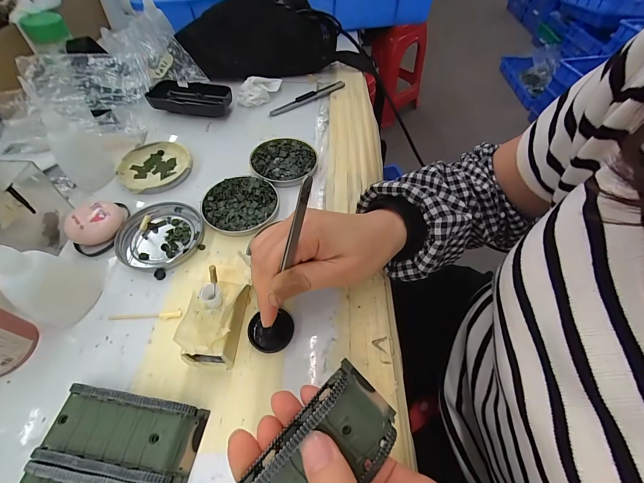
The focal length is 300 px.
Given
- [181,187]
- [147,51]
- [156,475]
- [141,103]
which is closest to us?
[156,475]

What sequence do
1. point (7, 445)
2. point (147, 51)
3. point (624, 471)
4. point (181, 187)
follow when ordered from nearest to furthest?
1. point (624, 471)
2. point (7, 445)
3. point (181, 187)
4. point (147, 51)

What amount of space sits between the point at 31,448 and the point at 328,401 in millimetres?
213

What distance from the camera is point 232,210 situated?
0.318 metres

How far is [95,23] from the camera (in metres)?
0.557

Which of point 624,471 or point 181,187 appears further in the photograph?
point 181,187

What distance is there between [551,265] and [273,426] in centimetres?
19.8

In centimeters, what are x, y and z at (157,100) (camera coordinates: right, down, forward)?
(-22.0, -18.7, 40.3)

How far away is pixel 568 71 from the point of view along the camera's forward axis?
5.248 feet

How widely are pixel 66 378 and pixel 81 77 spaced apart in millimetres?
389

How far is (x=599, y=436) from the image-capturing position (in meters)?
0.155

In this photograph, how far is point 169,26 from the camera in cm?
49.1

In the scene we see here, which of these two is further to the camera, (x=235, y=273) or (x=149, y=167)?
(x=149, y=167)

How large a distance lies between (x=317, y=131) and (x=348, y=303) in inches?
9.84

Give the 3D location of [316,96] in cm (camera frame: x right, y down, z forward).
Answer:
(-0.7, -21.6, 45.0)

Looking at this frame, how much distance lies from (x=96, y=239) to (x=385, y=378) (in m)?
0.288

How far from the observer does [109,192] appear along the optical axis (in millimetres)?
335

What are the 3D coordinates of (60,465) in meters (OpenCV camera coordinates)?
(-0.157, 0.135, 0.181)

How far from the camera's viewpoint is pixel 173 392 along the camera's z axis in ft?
0.723

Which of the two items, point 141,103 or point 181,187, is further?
point 141,103

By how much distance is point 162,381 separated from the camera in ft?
0.738

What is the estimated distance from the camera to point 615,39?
1654 millimetres

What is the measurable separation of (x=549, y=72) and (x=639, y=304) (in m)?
2.619
